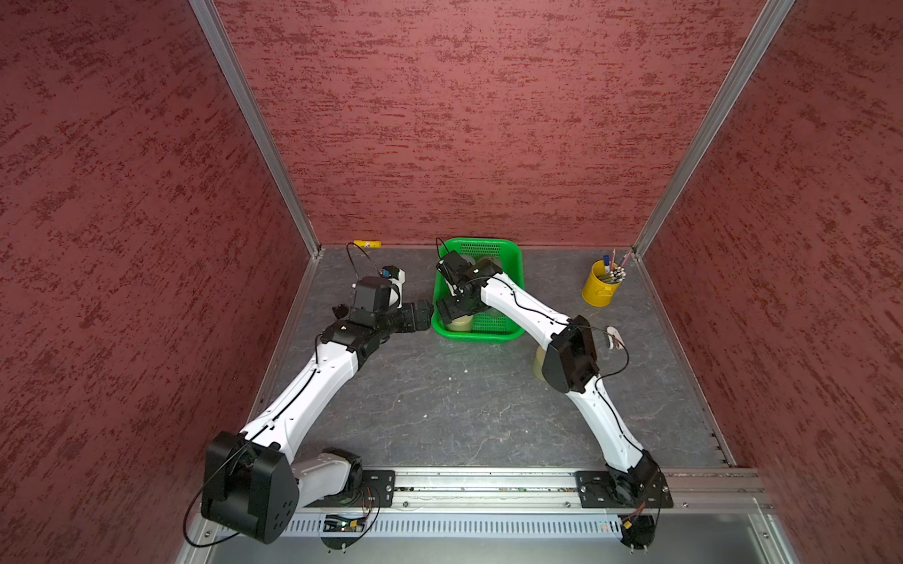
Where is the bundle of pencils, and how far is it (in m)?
(613, 273), 0.941 m
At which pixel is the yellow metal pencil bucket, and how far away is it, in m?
(597, 292), 1.018 m
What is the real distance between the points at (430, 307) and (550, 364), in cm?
30.9
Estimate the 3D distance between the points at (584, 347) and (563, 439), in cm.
34.0
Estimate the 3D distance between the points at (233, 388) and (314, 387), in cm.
51.0
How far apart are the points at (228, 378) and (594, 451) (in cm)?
89.4
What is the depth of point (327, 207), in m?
1.139
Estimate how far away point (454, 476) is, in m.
0.782
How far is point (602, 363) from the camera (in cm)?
95.8
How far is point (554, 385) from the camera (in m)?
0.642
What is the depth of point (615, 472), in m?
0.674
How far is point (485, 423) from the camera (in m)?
0.850
